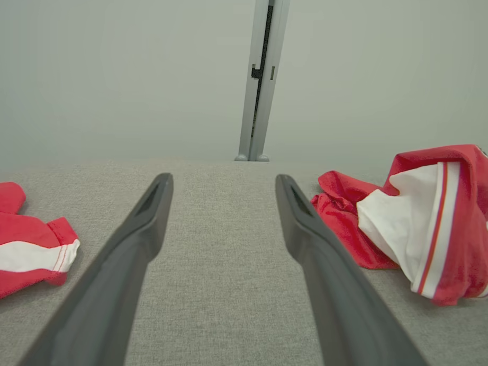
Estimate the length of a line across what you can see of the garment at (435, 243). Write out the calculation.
Real size ~ 15.2 cm
Edge pixels: (418, 151), (447, 304)
Size in pixels = sqrt((447 - 418)**2 + (304 - 151)**2) = 156 px
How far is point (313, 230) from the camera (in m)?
0.075
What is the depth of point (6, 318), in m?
0.198
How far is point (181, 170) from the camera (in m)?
0.421
